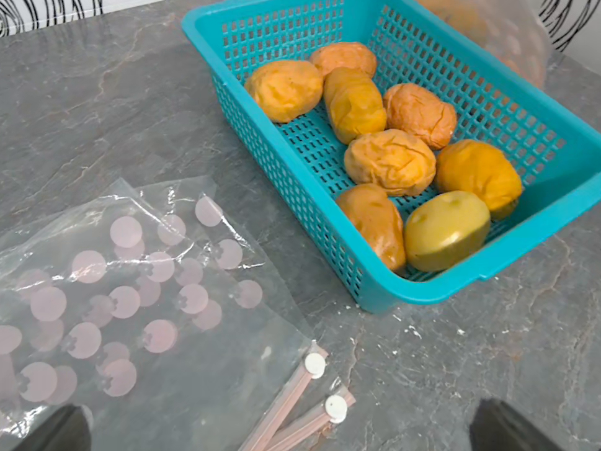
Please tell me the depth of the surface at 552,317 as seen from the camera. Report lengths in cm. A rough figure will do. 39
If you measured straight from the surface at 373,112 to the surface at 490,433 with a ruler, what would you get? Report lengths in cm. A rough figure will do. 37
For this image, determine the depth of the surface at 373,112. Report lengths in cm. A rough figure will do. 43
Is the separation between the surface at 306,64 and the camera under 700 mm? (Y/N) Y
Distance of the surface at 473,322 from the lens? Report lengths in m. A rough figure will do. 0.37
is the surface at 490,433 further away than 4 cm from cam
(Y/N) Y
